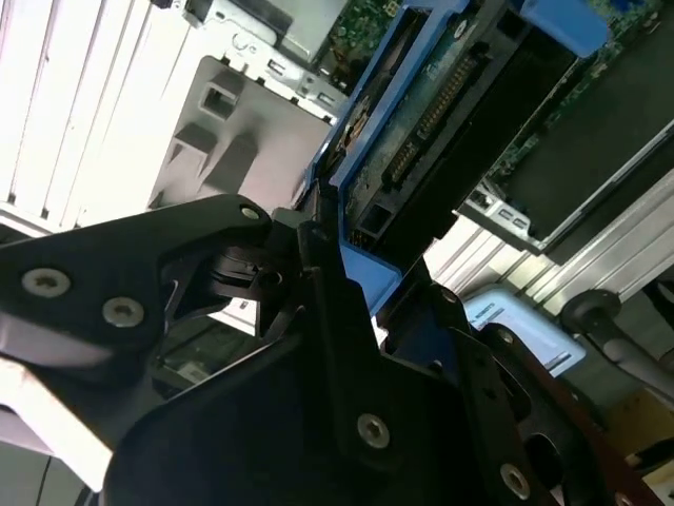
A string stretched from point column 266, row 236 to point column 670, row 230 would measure 61.5 centimetres.
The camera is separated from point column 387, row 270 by 12.8 centimetres.
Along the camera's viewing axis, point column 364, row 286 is 13.1 centimetres out.
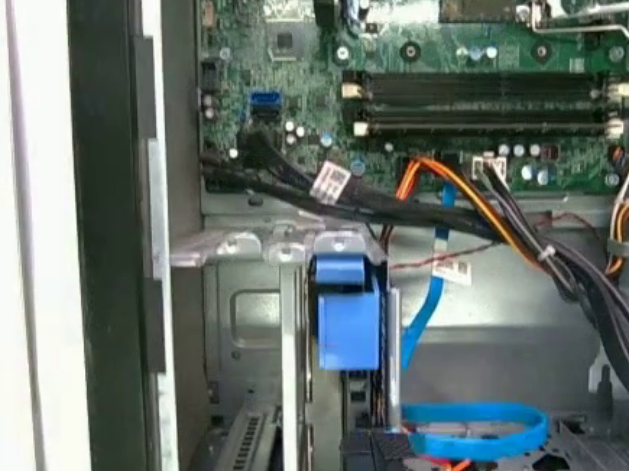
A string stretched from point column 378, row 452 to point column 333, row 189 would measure 14.0 centimetres.
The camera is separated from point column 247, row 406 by 35.6 centimetres.
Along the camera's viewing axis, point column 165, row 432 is 19.3 centimetres out.
